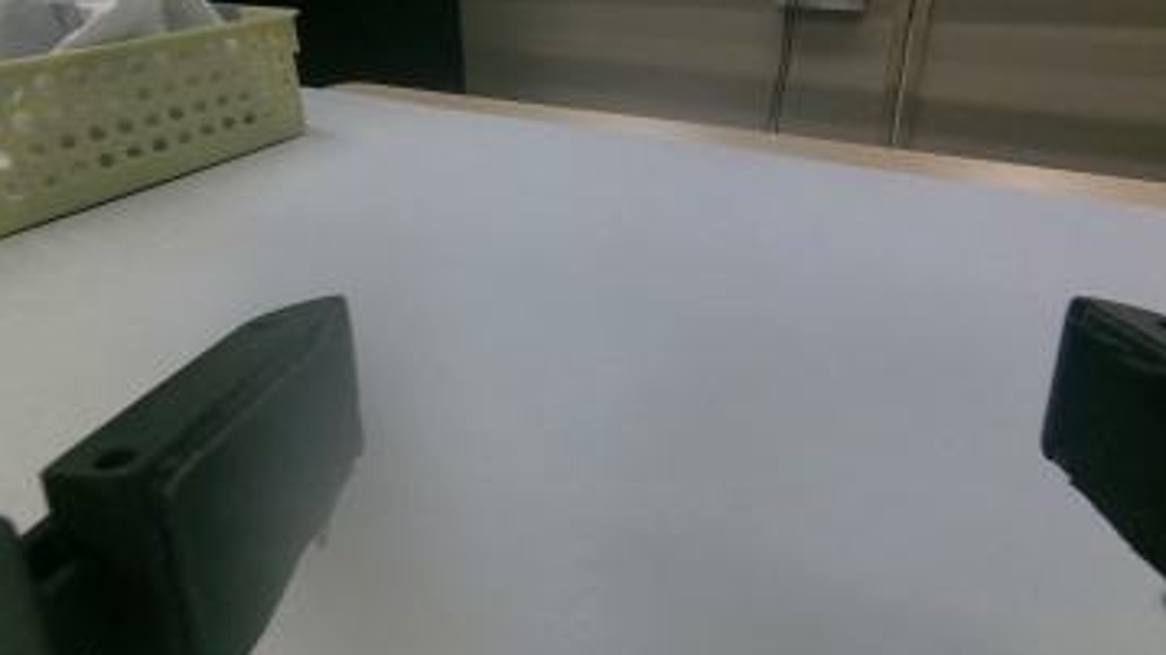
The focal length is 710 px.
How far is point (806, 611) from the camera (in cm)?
17.1
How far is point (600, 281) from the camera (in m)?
0.312
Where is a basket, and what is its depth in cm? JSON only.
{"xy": [76, 125], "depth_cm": 37.4}
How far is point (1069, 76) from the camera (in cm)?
133.1
